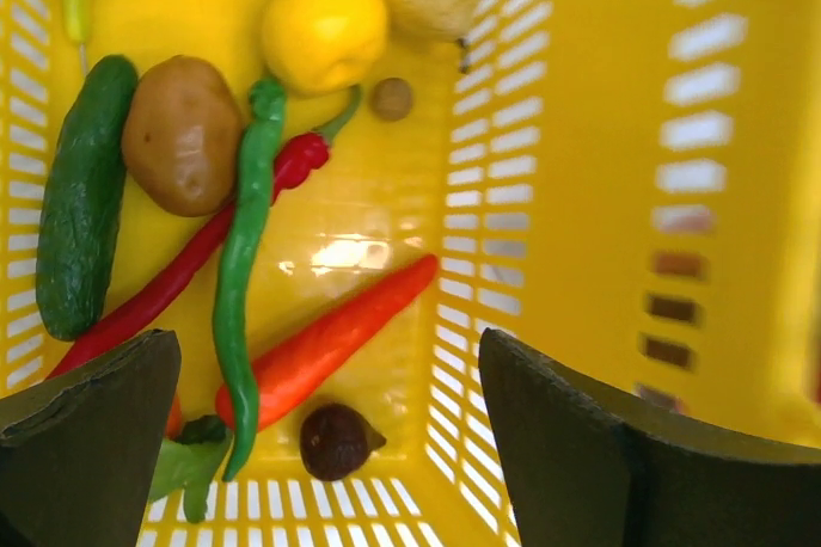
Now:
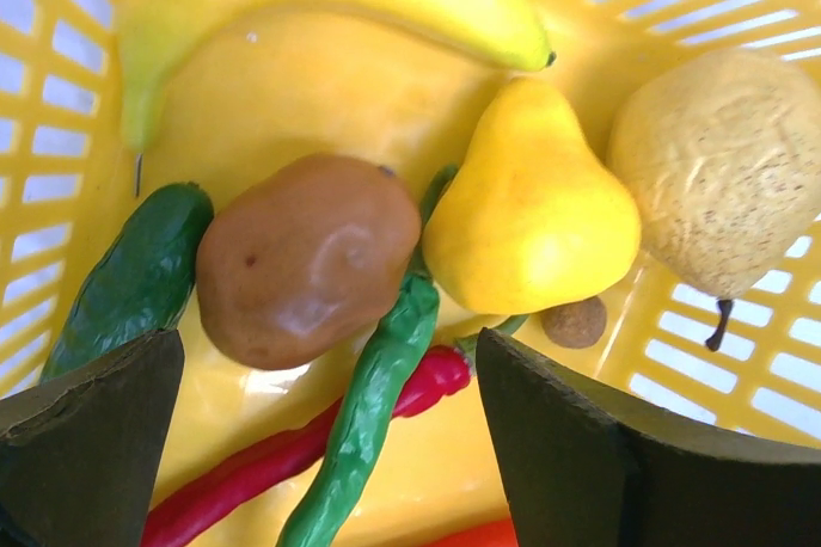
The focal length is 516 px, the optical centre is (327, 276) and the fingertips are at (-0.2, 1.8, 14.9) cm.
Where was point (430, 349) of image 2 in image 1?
[294, 134]
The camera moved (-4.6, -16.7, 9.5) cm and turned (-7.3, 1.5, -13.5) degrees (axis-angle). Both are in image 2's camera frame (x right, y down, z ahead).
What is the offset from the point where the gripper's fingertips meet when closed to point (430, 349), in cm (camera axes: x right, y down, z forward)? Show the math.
Match in image 1: (294, 134)
Lens distortion: small
Corrected for the turn = (294, 134) rotated by (7.3, -1.5, 13.5) degrees = (322, 55)
Parallax in y = 55 - 349 = -294 px
Pixels from centre = 55 - 276 = -221 px
Depth = (focal length · move down - pixels from centre · move ahead) / parallax = (516 · (-16.7) - (-221) · 9.5) / (-294) = (-8617.2 - (-2099.5)) / (-294) = -6517.7 / (-294) = 22.2 cm
Right of the camera = (x - centre x) · depth / focal length = (430 - 327) · 22.2 / 516 = 4.4 cm
Down from the camera = (y - centre y) · depth / focal length = (349 - 276) · 22.2 / 516 = 3.1 cm
From the fingertips = (right, down, depth) - fingertips = (4.4, 3.1, 22.2) - (-0.2, 1.8, 14.9) = (4.6, 1.3, 7.3) cm
Is that point where the fingertips would close? no
